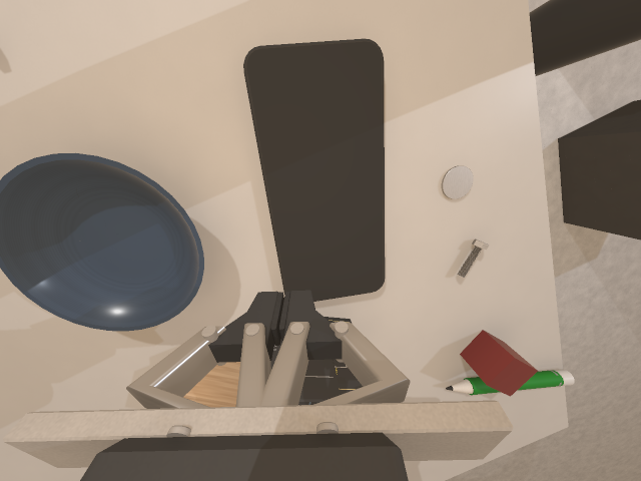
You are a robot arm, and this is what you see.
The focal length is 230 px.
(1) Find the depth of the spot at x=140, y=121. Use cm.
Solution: The camera is 13 centimeters from the spot at x=140, y=121.
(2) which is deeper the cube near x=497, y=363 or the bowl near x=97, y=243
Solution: It would be the cube.
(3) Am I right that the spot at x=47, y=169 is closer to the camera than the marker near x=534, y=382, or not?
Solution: Yes
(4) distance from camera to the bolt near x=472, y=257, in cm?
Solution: 18 centimeters or so.
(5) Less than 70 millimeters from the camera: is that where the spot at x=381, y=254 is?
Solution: No
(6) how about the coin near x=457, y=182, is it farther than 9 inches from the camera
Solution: No
